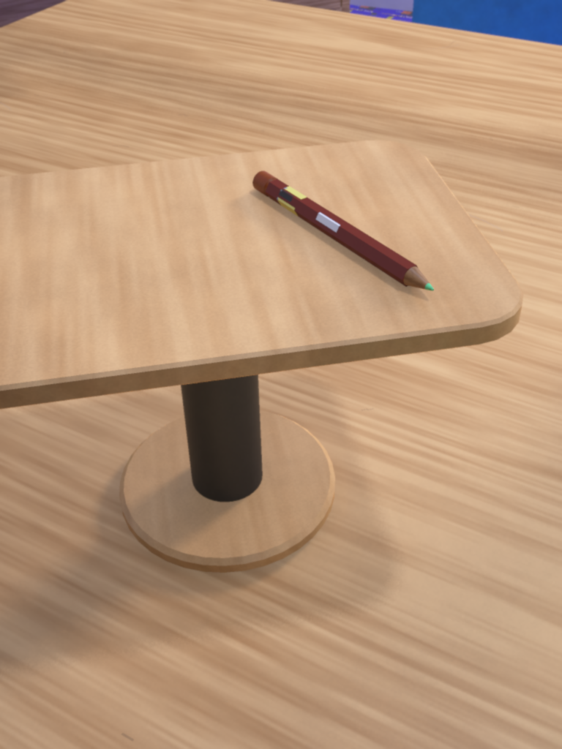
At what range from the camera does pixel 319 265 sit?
266mm

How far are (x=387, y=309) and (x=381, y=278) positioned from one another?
1.6 cm

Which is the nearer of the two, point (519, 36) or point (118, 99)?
point (118, 99)

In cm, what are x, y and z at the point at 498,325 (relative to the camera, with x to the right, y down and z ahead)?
(6.1, -1.4, 24.3)

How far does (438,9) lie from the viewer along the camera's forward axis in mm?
1845

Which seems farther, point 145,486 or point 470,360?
point 470,360

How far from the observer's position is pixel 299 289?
256 mm

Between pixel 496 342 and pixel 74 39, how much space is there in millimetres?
546

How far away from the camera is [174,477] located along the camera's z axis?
13.70 inches

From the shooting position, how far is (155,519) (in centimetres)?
33.1

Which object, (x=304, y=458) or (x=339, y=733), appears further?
(x=304, y=458)

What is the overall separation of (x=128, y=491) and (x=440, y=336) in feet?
0.515

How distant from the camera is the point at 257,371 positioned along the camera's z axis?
0.236 meters

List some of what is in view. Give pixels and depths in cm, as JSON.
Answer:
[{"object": "pencil", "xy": [342, 232], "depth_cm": 27.0}]

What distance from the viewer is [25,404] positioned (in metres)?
0.228

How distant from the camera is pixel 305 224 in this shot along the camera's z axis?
0.935 feet

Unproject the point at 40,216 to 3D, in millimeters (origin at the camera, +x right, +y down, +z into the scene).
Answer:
(-81, -53, 292)

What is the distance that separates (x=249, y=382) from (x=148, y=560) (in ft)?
0.264
